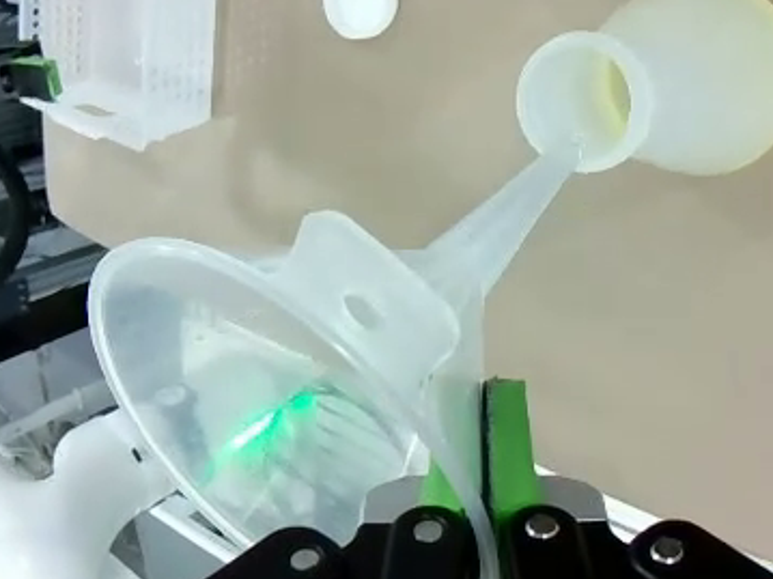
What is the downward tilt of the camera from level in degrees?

47°

